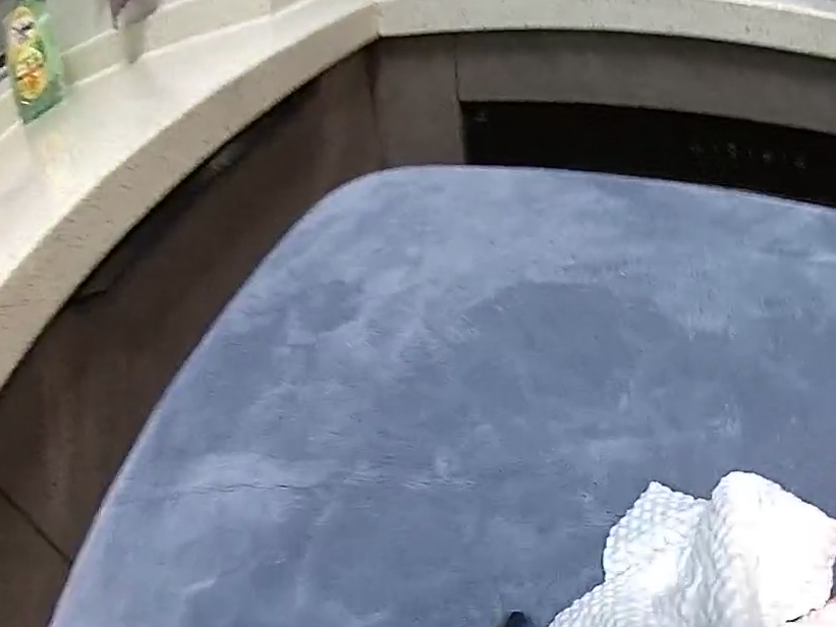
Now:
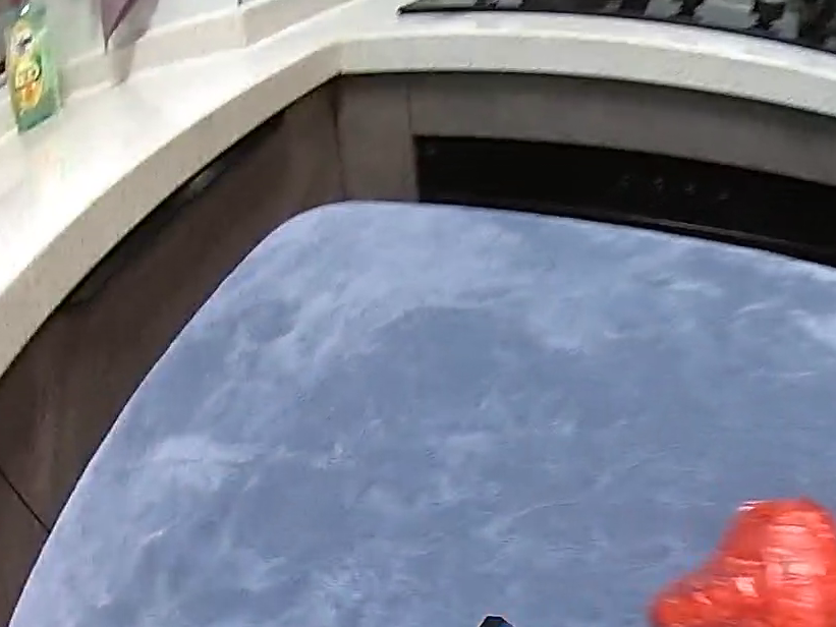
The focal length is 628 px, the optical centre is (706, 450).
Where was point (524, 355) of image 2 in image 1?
[662, 339]
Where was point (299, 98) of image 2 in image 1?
[335, 63]
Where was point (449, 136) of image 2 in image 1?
[501, 102]
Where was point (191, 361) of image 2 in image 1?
[232, 358]
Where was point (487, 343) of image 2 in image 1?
[612, 325]
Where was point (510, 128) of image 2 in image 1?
[570, 91]
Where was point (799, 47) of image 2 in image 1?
out of view
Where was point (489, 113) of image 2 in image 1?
[546, 75]
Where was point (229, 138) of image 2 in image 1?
[260, 105]
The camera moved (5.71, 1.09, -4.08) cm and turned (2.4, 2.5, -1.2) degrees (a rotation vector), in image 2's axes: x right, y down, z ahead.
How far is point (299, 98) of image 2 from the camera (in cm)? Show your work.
In image 1: (335, 63)
Lens distortion: too large to triangulate
Estimated depth: about 44.1 cm
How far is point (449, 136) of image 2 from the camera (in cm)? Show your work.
In image 1: (501, 102)
Lens distortion: too large to triangulate
Estimated depth: about 56.2 cm
